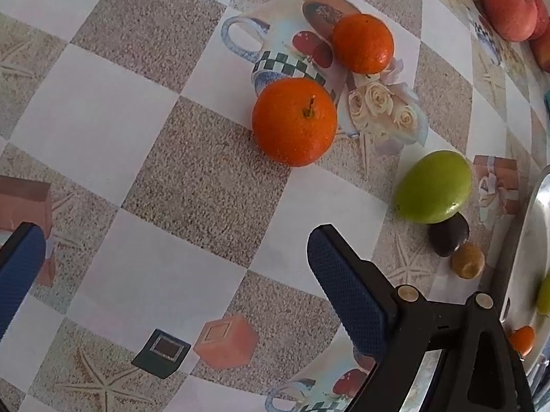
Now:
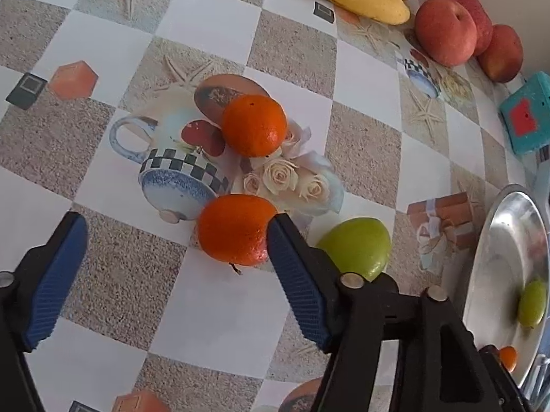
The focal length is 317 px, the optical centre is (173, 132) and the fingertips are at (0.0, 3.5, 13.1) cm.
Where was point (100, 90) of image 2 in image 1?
out of view
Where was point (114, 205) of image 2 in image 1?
[226, 102]
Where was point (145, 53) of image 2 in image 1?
out of view
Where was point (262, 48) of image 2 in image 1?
out of view
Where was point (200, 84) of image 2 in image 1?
out of view
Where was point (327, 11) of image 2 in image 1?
out of view
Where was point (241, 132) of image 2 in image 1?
[360, 44]
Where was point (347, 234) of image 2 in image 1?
[441, 161]
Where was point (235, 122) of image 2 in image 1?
[354, 34]
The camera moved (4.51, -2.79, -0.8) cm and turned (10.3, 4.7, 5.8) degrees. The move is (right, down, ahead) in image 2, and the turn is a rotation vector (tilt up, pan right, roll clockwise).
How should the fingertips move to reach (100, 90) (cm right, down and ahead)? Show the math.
Same point in image 1: out of view, so can't triangulate
Depth ≈ 19.4 cm
Right of the camera = (x - centre x) · depth / focal length = (100 - 173) · 19.4 / 317 = -4.5 cm
Down from the camera = (y - centre y) · depth / focal length = (90 - 132) · 19.4 / 317 = -2.6 cm
From the fingertips = (right, down, depth) - fingertips = (-4.5, -2.6, 19.4) - (0.0, 3.5, 13.1) = (-4.5, -6.1, 6.3) cm
Between the fingers? no
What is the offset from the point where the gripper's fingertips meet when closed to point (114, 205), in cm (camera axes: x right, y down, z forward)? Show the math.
Same point in image 1: (226, 102)
Lens distortion: small
With the camera's turn undone = (226, 102) rotated by (-10.3, -4.7, -5.8) degrees = (199, 155)
Disparity in x = 199 - 114 = 85 px
Pixels from centre = 199 - 173 = 26 px
Depth = (focal length · move right - pixels from centre · move ahead) / disparity = (317 · 4.51 - 26 · (-0.8)) / 85 = (1429.67 - (-20.8)) / 85 = 1450.47 / 85 = 17.1 cm
Right of the camera ≈ -3.3 cm
Down from the camera ≈ 4.1 cm
From the fingertips = (right, down, depth) - fingertips = (-3.3, 4.1, 17.1) - (0.0, 3.5, 13.1) = (-3.3, 0.6, 4.0) cm
Between the fingers? no
